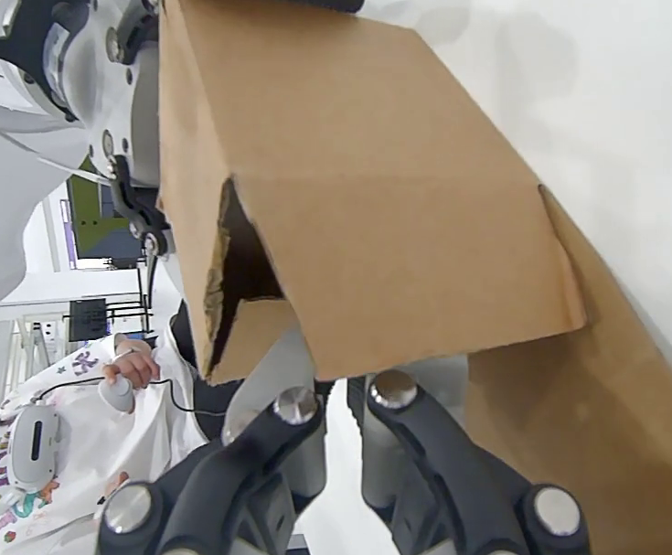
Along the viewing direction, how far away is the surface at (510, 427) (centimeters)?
12.1cm
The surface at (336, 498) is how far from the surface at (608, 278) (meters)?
0.231m
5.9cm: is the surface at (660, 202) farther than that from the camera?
yes
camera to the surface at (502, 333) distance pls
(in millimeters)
86mm
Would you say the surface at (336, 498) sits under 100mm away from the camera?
no
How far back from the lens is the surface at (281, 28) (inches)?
4.4in
